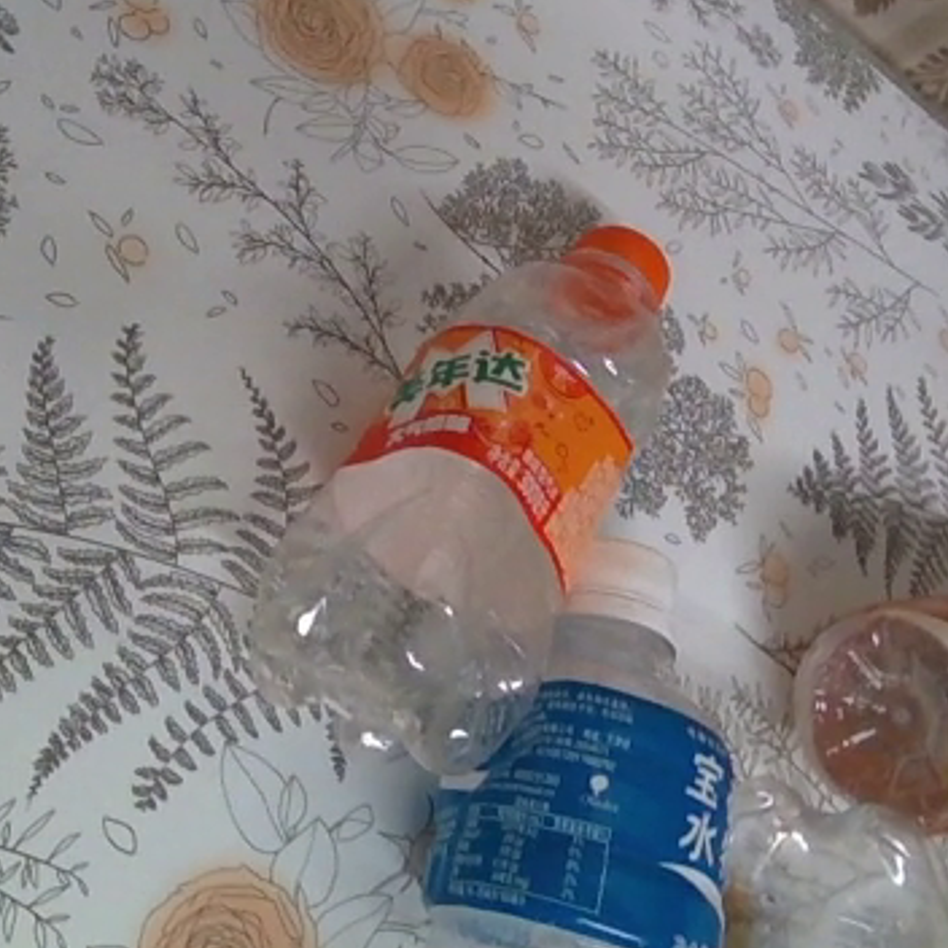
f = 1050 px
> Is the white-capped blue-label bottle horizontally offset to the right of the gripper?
yes
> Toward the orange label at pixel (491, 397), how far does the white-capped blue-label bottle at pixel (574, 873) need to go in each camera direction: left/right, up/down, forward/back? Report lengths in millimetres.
14mm to the left, 88mm up and 31mm forward
